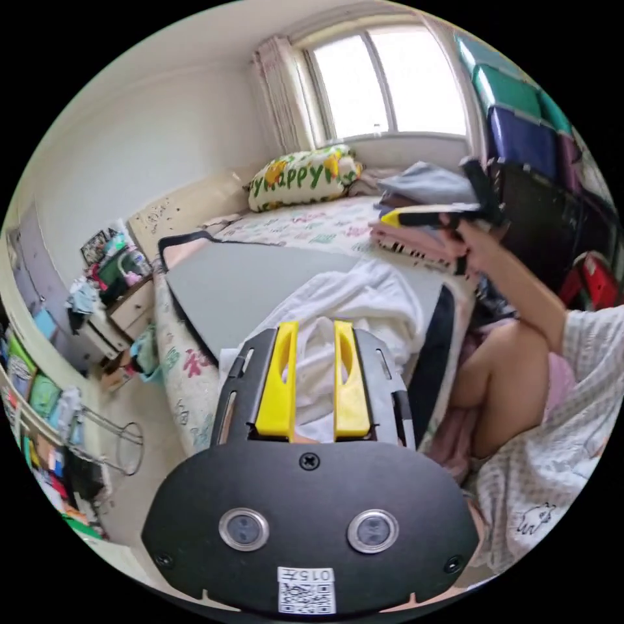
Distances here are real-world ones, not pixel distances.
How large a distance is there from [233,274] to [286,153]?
2142mm

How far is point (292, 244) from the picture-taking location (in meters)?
0.750

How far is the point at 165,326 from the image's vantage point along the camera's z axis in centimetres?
57.7

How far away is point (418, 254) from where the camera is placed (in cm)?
49.6

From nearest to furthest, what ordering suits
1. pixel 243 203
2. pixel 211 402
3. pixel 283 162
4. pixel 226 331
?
pixel 211 402
pixel 226 331
pixel 283 162
pixel 243 203

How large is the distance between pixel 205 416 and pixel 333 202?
1544 millimetres

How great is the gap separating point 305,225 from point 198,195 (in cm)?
168.6

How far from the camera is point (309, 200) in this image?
57.08 inches

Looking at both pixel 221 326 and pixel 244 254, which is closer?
pixel 221 326

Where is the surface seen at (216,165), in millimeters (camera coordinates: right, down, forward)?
(-1172, -1844, 1562)

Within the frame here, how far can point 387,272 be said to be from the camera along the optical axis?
0.452 metres

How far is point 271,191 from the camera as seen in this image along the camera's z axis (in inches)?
58.98

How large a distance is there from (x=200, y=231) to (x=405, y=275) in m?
1.758

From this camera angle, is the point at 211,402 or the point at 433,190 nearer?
the point at 211,402

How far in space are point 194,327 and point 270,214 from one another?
137.2 centimetres

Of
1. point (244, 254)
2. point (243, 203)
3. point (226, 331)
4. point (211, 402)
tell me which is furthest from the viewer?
point (243, 203)

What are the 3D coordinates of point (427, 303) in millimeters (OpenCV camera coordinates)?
(246, -31, 349)

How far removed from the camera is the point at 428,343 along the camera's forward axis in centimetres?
28.1

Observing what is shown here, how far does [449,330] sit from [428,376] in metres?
0.112

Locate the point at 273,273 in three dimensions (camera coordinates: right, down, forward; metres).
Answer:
(-0.126, -0.137, 0.561)

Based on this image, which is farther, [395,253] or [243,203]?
[243,203]

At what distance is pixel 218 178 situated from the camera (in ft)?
5.377

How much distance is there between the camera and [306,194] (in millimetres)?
1389
